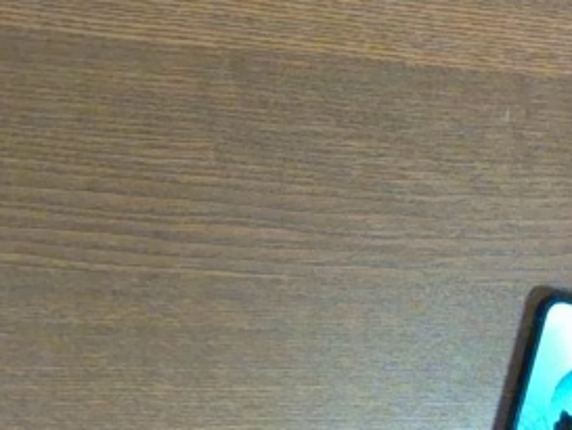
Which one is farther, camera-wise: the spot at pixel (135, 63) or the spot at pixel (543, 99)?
The spot at pixel (543, 99)

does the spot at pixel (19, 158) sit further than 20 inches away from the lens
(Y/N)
N

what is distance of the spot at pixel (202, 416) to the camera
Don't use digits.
Thirteen inches

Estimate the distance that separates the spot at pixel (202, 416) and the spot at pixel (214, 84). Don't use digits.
Six inches

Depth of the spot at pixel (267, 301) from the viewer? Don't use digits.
Thirteen inches

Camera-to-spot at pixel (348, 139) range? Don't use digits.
Thirteen inches

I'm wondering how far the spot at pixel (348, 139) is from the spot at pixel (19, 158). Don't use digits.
Six inches

